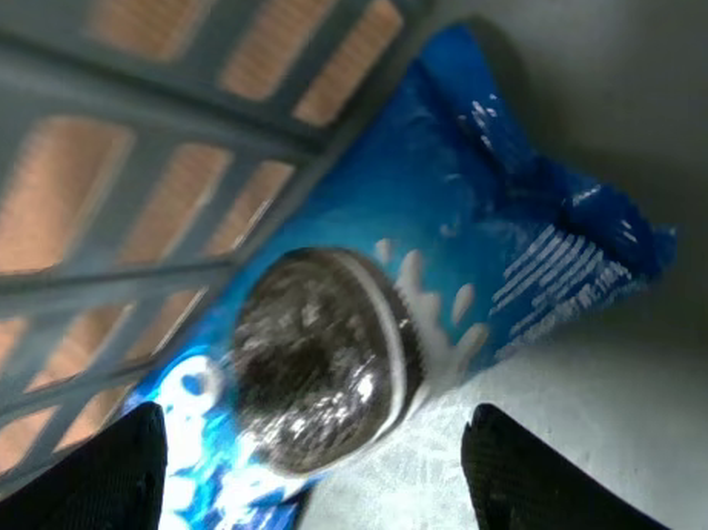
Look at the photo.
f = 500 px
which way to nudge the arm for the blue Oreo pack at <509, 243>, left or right Right, that's it.
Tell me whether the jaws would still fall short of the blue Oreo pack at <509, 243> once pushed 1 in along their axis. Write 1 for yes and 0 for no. 0
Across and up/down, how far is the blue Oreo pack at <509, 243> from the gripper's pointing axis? Go 1.5 in right and 1.3 in up.
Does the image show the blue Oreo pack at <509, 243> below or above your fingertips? The blue Oreo pack at <509, 243> appears above the fingertips in the image.
